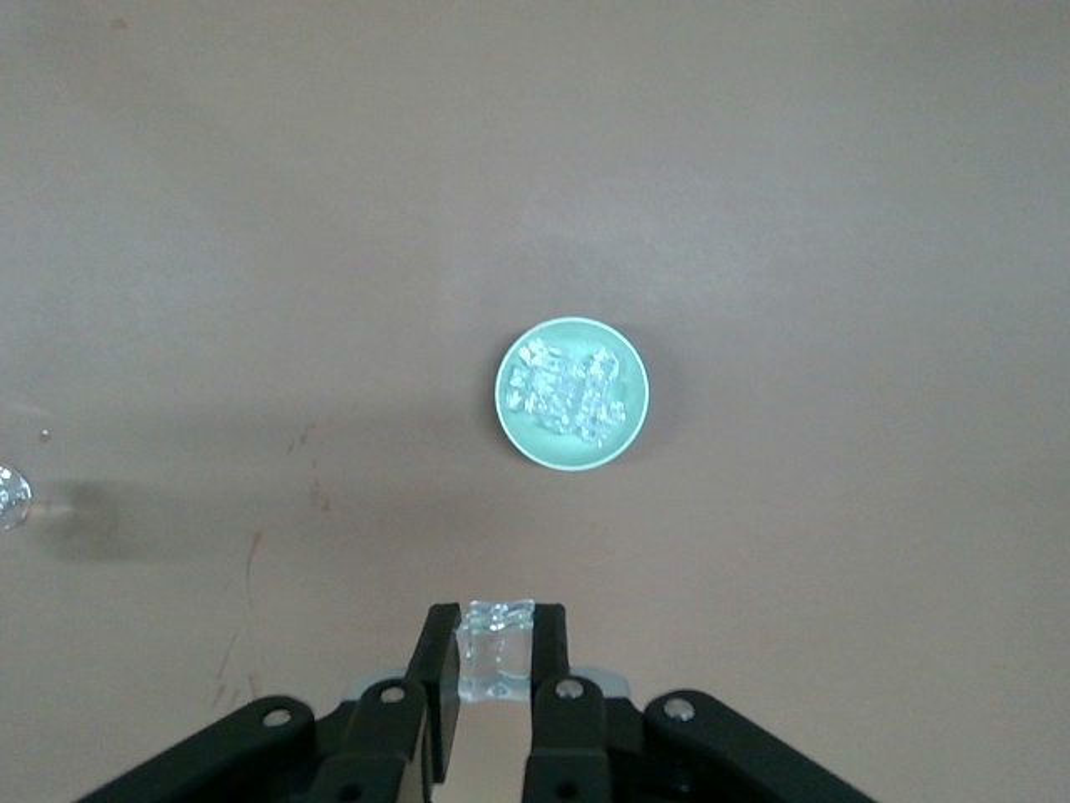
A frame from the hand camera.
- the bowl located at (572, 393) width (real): 5.4 inches
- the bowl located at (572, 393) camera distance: 23.5 inches
